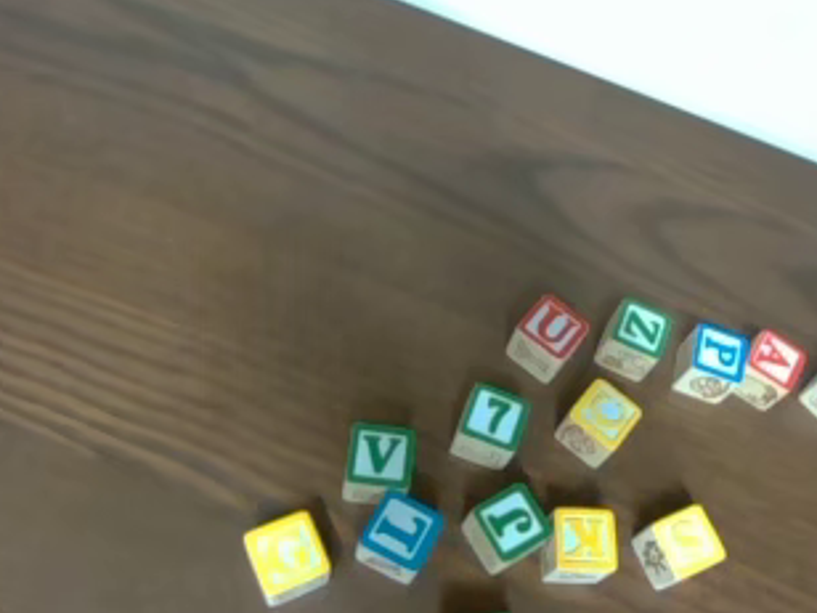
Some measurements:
The blue-lettered cube @ (401, 532) doesn't move. Which way, right or left, does the yellow cube @ (579, 553) need to travel in the image to reach it? Answer: left
Toward the yellow cube @ (579, 553): must the block @ (285, 545) shift left or right in the frame? Answer: right
Does the block @ (285, 545) measure wider than 4.7cm? Answer yes or no. Answer: No.
The gripper's maximum opening is 7cm. Is the blue-lettered cube @ (401, 532) too wide to go between the fingers? Answer yes or no. Answer: No.
The gripper's maximum opening is 2cm. Is the yellow cube @ (579, 553) narrow enough to go between the fingers? Answer yes or no. Answer: No.
